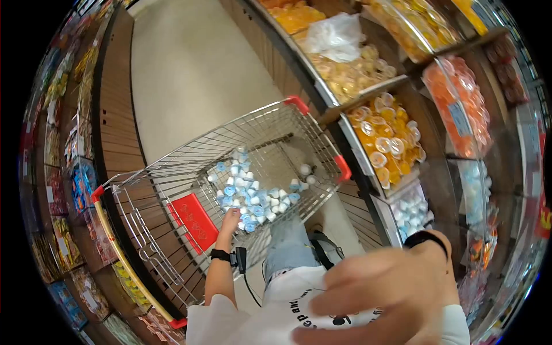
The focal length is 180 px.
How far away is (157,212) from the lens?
3.094 ft

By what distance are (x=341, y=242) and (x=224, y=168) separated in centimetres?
104.0

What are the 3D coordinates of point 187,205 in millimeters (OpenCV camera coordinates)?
(-394, 147, 600)

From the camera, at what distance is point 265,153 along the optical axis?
2.698ft

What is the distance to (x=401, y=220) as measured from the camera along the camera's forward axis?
0.55 meters

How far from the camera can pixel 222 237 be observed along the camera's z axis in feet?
1.44

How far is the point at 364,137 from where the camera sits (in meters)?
0.51

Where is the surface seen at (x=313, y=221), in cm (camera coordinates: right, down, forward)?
(16.8, 36.3, 115.0)

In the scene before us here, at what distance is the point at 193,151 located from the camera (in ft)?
1.82

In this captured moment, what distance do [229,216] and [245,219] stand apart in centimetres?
28.5

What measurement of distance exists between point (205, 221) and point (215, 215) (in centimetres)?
10.4

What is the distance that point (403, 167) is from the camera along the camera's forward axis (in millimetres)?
540

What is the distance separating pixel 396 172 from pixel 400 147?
3.77 inches

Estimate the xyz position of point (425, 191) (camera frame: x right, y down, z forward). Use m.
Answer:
(0.607, 0.104, 0.600)

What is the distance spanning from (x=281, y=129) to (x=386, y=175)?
519 mm

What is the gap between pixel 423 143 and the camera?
1.725ft

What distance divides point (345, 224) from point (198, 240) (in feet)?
3.39

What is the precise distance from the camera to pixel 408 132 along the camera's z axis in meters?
0.51

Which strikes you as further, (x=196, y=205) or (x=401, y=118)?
(x=196, y=205)

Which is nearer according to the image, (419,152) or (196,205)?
(419,152)
